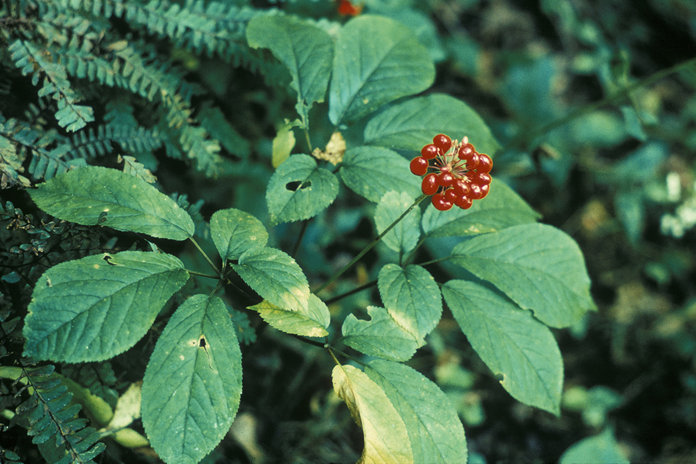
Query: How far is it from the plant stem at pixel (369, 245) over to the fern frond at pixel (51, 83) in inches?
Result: around 9.7 in
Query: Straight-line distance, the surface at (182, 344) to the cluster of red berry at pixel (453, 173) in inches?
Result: around 7.5 in
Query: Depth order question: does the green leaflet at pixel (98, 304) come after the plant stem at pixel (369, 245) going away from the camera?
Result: no
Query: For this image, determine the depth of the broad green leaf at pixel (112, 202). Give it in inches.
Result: around 11.5 in
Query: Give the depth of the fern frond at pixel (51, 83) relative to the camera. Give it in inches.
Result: around 13.1 in
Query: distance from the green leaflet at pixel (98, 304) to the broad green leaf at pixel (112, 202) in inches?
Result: around 2.5 in
